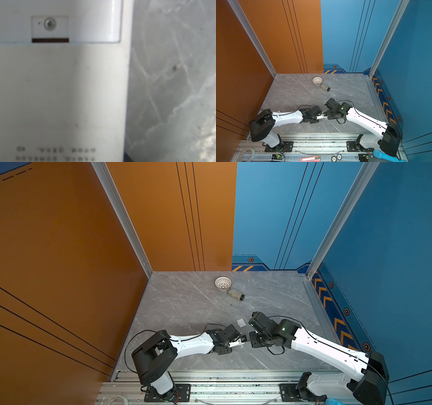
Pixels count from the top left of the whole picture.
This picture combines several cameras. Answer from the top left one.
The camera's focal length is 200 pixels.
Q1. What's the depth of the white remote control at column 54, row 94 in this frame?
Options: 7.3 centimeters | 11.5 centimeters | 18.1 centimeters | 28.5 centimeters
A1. 7.3 centimeters

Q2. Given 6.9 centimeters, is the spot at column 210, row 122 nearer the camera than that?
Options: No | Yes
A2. No

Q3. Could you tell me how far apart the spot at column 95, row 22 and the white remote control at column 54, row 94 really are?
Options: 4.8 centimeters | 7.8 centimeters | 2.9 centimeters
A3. 2.9 centimeters

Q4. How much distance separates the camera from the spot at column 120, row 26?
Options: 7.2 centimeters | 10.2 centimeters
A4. 7.2 centimeters

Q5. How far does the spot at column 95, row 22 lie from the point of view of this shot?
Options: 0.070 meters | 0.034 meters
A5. 0.070 meters

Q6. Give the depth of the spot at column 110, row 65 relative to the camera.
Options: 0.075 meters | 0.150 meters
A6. 0.075 meters

